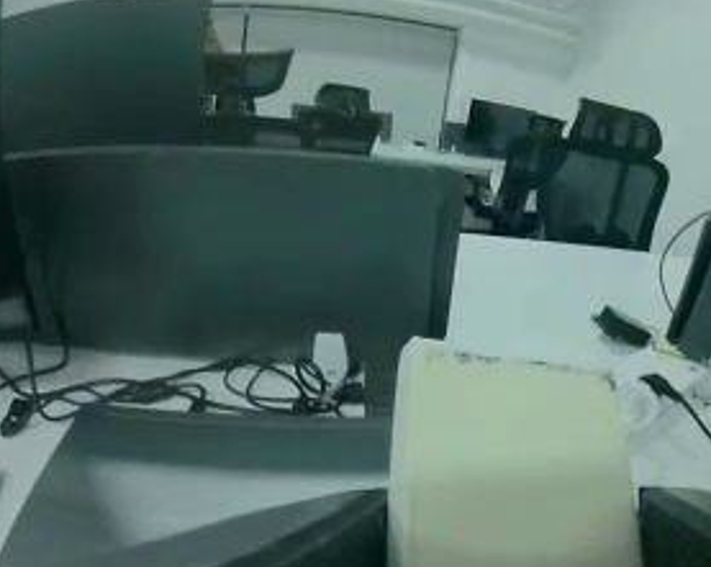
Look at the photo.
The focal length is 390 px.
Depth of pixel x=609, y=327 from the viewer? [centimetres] 54 cm
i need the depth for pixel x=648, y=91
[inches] 70 in
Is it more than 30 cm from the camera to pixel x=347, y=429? yes
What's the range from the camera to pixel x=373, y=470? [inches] 13 in
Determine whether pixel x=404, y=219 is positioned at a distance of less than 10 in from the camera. no
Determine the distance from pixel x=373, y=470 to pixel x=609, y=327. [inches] 18 in
